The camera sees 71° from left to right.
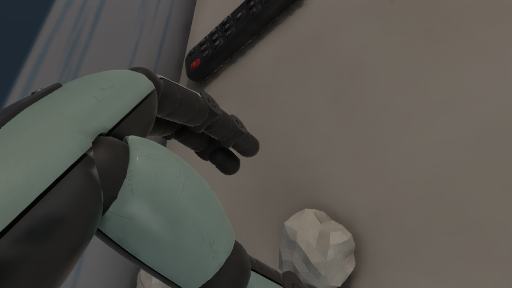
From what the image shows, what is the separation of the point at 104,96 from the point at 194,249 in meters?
0.04

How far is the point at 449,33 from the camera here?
0.22 meters

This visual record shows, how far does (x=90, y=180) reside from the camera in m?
0.07

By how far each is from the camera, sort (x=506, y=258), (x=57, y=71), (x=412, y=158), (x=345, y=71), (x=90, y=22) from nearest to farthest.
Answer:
1. (x=506, y=258)
2. (x=412, y=158)
3. (x=345, y=71)
4. (x=57, y=71)
5. (x=90, y=22)

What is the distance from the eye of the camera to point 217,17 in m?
0.42

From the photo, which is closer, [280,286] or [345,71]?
[280,286]

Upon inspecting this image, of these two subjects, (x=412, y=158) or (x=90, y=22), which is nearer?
(x=412, y=158)

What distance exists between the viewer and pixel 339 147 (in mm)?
235

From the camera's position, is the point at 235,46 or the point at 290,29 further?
the point at 235,46

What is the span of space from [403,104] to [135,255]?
0.620 ft

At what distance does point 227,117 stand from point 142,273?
6.34 inches

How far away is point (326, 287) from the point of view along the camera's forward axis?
184 mm

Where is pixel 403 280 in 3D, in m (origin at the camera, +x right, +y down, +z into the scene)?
(0.074, 0.068, 0.178)

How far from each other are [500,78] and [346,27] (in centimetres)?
12.1

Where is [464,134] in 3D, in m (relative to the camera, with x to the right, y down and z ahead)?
(0.110, -0.005, 0.189)

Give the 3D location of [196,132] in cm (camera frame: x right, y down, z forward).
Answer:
(-2.6, -0.5, 15.5)

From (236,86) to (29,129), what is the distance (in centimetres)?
27.8

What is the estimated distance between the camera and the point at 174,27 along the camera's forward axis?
458mm

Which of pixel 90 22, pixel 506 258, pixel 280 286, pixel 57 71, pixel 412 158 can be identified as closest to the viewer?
pixel 280 286

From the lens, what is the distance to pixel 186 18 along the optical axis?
48.2 cm

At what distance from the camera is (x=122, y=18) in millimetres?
394

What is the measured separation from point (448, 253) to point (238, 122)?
0.12 m

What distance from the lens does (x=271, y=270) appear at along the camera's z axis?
0.10 meters
